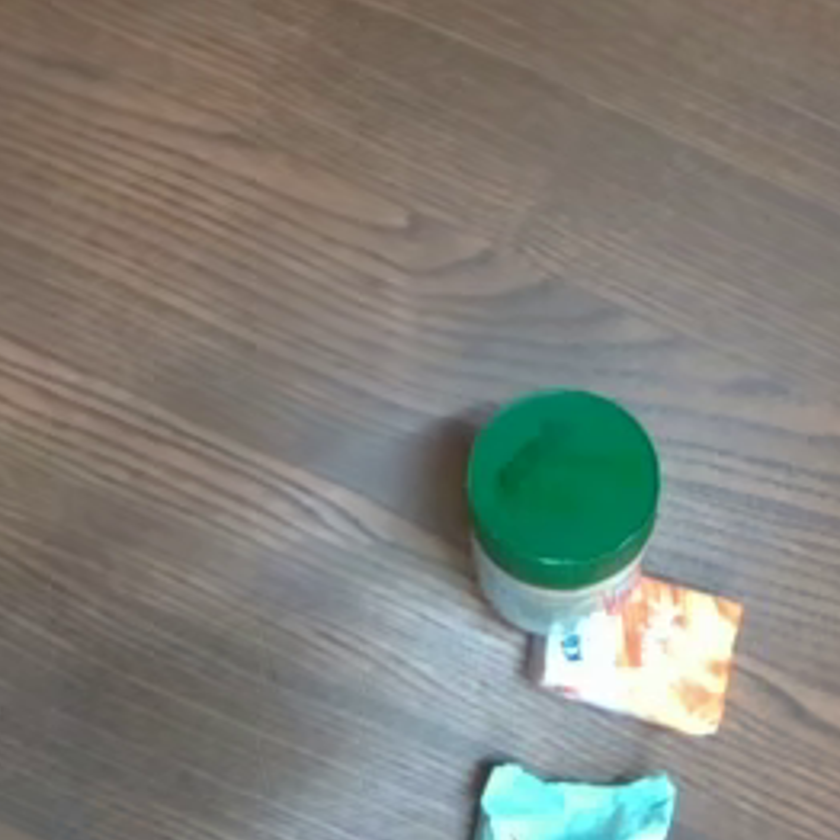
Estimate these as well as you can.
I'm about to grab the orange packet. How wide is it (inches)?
roughly 2.7 inches
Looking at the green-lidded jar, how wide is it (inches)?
My estimate is 2.4 inches.
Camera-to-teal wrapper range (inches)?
Close to 15.3 inches.
